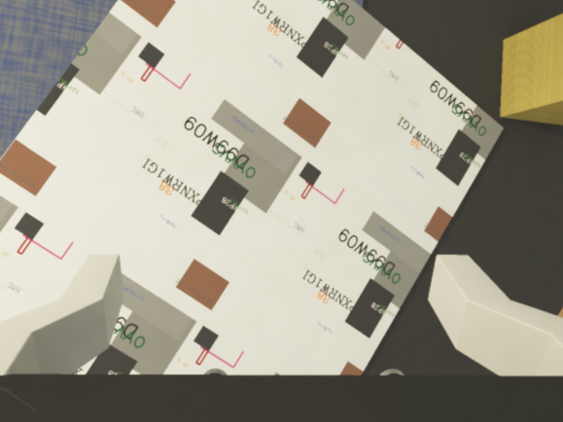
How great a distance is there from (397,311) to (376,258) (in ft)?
0.104

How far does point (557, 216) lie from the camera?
0.344 m

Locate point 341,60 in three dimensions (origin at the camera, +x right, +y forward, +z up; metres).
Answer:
(0.032, 0.295, 0.080)

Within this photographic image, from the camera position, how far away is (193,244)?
0.869 feet

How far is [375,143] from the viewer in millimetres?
301

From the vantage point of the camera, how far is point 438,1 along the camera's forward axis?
0.319 meters

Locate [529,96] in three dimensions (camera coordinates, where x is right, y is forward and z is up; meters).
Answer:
(0.134, 0.311, 0.062)

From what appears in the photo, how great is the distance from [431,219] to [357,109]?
74 mm

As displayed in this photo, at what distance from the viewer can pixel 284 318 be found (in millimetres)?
280

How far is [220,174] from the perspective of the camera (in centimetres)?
27.0

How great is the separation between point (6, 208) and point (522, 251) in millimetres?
284

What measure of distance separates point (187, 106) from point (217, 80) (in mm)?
21

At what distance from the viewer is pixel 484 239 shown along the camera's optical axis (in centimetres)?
32.6

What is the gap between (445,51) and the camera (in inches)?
12.60

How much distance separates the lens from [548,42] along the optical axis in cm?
30.1

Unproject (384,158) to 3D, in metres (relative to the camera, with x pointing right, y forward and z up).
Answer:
(0.055, 0.302, 0.028)
